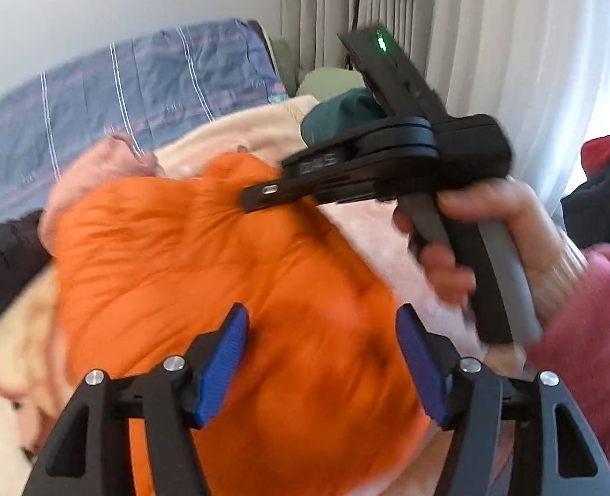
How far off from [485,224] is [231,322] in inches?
4.82

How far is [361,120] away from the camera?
16.04 inches

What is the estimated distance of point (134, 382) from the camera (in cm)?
7.7

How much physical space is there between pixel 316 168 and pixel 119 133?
405 mm

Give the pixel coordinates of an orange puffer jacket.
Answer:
(226,274)

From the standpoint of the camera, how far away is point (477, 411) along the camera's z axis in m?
0.06

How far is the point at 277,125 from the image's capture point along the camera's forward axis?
732 millimetres

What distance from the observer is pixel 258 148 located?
67.0 centimetres

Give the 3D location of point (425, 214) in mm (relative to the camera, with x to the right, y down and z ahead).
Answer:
(59, -16, 134)

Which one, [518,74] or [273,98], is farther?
[273,98]

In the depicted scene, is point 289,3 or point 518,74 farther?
point 289,3

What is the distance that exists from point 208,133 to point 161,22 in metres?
0.77

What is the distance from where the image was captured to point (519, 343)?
109 mm

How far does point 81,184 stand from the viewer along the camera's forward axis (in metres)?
0.30

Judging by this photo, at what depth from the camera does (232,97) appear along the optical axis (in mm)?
986

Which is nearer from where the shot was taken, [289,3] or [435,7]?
[435,7]

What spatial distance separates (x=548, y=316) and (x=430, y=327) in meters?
0.14

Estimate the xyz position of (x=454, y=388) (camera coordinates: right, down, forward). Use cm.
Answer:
(4.4, 4.3, 7.1)
